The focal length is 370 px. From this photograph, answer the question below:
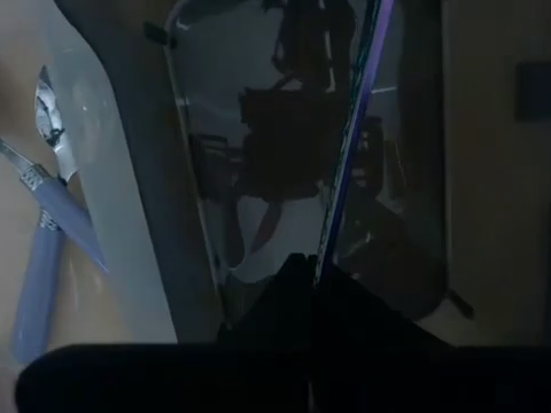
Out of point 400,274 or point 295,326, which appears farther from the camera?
point 400,274

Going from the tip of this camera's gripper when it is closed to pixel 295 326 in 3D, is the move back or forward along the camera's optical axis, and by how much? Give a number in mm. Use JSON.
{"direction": "back", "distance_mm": 45}

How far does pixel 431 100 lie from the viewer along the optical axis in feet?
0.570

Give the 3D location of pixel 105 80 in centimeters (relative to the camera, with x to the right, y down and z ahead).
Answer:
(-5.6, -4.1, 12.3)

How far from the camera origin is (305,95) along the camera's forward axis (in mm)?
171

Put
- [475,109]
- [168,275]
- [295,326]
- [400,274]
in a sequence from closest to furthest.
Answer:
[295,326] → [168,275] → [475,109] → [400,274]

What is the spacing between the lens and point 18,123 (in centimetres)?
17.1

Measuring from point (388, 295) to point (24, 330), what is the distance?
0.194 m

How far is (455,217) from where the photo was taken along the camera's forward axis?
7.34 inches

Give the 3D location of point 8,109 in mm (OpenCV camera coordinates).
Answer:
(-122, -44, 169)

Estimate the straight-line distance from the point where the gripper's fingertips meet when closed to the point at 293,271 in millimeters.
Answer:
20

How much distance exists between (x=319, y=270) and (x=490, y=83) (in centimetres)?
14.0

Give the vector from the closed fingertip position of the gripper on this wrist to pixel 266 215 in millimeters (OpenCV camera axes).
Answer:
(-15, -16, 77)

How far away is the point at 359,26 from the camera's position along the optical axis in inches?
6.43

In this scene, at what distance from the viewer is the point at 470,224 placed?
0.187m

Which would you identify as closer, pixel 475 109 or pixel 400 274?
pixel 475 109

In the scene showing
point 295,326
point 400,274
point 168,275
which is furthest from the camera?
point 400,274

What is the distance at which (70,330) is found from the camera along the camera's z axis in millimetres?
199

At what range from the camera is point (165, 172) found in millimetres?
155

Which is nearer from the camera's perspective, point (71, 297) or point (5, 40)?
point (5, 40)

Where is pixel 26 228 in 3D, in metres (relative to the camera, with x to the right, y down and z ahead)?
(-0.124, 0.011, 0.184)

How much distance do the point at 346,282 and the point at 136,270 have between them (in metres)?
0.091

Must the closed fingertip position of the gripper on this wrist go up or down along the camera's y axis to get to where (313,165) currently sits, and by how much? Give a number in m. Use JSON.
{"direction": "up", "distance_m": 0.040}

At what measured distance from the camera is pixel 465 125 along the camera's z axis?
0.176m

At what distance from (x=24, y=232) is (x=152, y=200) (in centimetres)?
9.0

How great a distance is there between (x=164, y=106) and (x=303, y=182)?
73 mm

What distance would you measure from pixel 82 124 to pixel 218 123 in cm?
6.2
